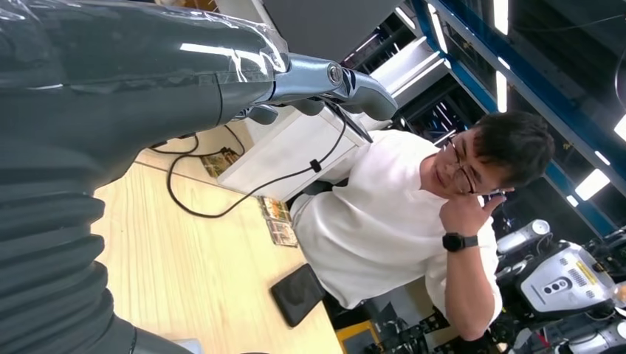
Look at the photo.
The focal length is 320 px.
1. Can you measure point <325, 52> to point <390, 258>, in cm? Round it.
51 centimetres.
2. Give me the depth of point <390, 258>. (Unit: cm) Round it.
77 centimetres.
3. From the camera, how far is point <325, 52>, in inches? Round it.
20 inches.
